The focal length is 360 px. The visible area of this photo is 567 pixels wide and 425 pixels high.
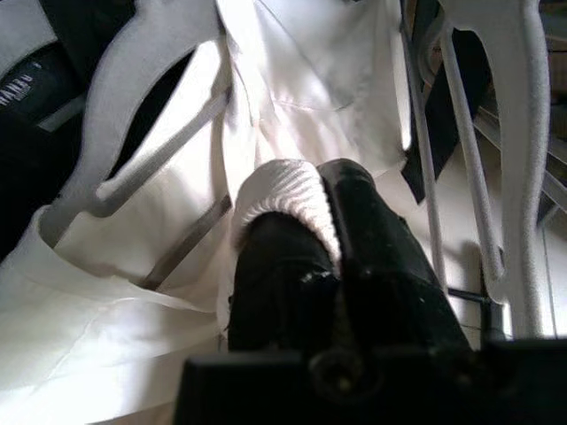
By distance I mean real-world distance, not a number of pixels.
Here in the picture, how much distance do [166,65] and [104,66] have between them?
2.8cm

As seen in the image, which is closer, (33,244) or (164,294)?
(33,244)

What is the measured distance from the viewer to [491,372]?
60mm

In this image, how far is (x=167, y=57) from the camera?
0.527ft

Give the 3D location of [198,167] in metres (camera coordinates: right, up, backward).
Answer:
(-0.048, 0.022, -0.198)

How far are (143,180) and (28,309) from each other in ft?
0.24

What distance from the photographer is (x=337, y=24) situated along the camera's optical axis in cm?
23.7

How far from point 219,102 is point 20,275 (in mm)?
121

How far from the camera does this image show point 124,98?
0.506ft

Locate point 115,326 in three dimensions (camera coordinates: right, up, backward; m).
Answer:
(-0.090, -0.064, -0.188)

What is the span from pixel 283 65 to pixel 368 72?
96 millimetres

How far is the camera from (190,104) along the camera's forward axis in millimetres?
178

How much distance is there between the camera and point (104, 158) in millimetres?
157

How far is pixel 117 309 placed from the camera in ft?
0.61

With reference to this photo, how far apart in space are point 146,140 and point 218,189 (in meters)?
0.06

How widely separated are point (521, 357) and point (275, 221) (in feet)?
0.15

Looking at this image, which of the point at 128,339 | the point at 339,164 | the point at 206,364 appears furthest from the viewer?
the point at 128,339

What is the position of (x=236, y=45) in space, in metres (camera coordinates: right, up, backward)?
(-0.024, 0.084, -0.185)

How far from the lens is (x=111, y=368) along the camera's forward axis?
197mm

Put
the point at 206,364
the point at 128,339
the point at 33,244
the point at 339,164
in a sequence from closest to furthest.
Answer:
the point at 206,364
the point at 339,164
the point at 33,244
the point at 128,339

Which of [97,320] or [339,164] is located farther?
[97,320]

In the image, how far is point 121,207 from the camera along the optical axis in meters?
0.17
